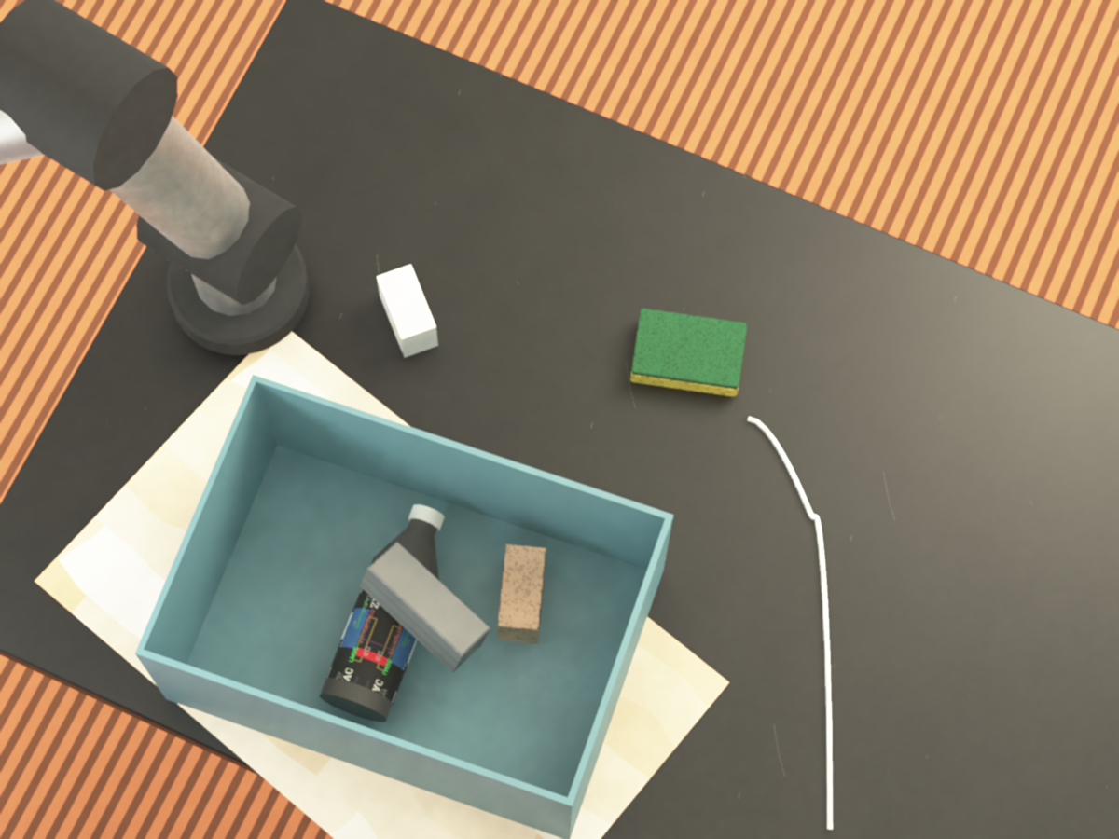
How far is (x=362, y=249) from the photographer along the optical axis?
2205mm

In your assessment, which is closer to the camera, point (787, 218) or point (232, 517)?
point (232, 517)

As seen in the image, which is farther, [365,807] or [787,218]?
[787,218]

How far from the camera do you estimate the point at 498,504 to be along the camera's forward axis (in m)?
2.067

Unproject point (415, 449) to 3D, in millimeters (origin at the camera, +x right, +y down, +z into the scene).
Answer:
(-125, 26, 2000)

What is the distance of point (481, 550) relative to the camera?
2.101m

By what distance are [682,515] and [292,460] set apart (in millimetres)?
362

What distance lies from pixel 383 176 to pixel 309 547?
0.379 meters

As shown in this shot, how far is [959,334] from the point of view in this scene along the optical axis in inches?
85.83

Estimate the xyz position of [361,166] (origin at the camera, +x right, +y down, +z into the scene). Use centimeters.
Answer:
(-19.2, -24.5, 223.4)

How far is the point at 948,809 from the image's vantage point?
2.029 m

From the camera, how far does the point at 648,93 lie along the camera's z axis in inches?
127.34

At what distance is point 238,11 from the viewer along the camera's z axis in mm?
3273

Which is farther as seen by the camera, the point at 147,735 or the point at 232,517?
the point at 147,735

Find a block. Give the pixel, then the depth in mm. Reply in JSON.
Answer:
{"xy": [424, 607], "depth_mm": 1975}

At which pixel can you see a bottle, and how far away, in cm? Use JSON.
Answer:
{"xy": [379, 636], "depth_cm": 200.9}

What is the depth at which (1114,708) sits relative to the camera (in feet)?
6.759

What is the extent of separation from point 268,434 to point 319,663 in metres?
0.211

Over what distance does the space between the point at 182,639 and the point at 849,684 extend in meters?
0.593
